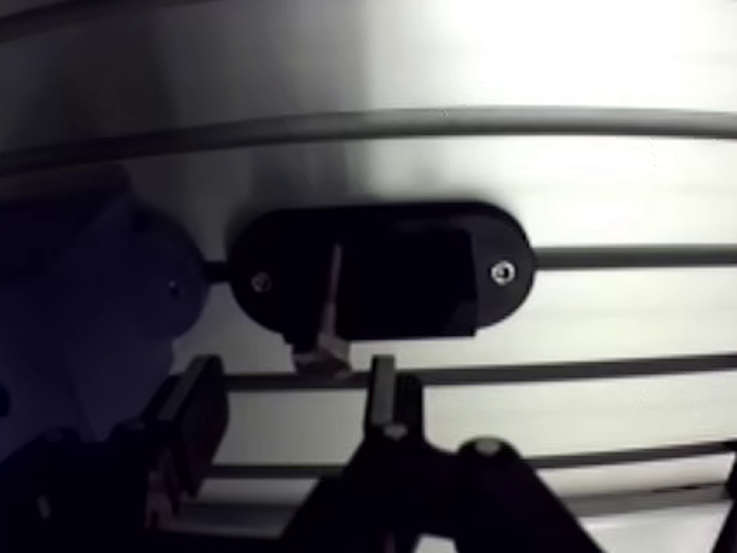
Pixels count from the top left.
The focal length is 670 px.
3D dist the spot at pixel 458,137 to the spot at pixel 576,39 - 5 centimetres
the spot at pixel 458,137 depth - 21 centimetres
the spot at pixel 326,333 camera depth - 19 centimetres
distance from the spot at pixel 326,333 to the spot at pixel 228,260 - 6 centimetres
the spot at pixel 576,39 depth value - 19 centimetres
